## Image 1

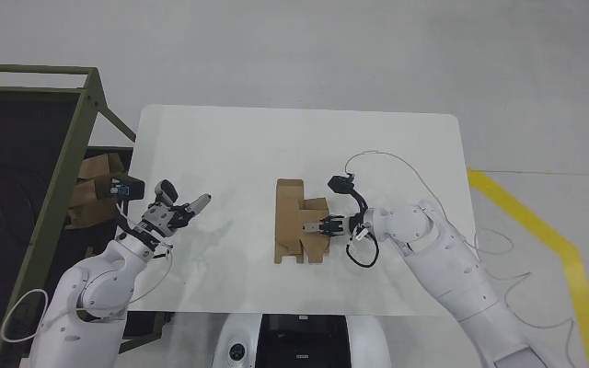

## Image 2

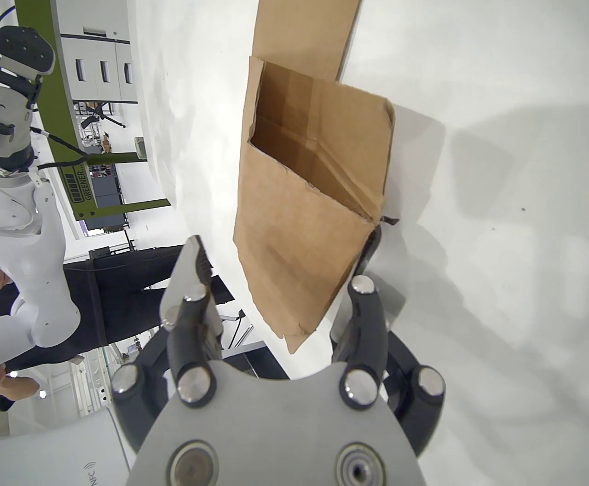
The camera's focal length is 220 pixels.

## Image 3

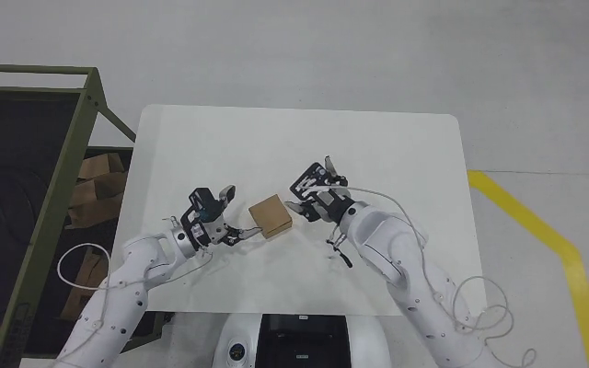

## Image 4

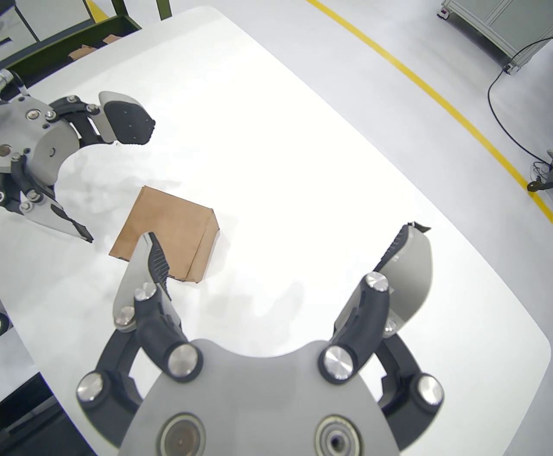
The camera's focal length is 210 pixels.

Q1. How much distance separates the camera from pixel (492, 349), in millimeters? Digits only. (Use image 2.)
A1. 89

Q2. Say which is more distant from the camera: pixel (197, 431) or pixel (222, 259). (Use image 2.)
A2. pixel (222, 259)

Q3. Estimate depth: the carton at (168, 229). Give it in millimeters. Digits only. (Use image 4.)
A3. 217

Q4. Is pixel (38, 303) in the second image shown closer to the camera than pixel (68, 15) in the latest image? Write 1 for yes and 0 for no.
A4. 1

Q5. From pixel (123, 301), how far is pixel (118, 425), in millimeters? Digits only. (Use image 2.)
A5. 572

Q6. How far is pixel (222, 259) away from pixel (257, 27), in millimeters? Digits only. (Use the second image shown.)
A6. 273

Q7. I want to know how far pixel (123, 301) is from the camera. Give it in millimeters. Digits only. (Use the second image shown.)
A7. 767

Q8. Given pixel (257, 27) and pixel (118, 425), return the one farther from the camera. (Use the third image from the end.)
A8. pixel (118, 425)

